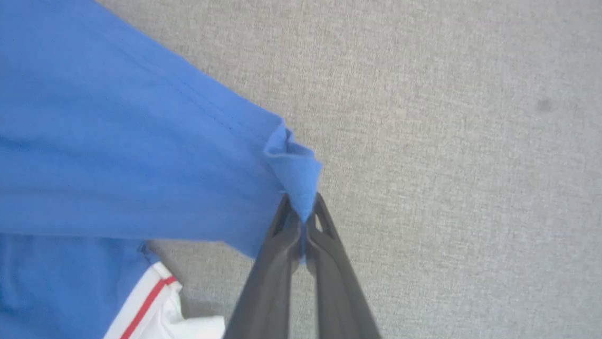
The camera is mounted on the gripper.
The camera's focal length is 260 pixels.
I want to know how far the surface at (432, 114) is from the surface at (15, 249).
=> 28.3 centimetres.
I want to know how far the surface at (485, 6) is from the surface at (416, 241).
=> 18.2 centimetres.
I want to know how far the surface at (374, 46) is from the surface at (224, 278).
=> 18.7 centimetres.
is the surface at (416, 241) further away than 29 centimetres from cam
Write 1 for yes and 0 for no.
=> 0
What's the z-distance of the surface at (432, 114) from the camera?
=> 18.2 centimetres.
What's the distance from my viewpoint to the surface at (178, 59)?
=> 16.1 centimetres.
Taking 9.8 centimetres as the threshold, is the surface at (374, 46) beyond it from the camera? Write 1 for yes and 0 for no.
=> 1
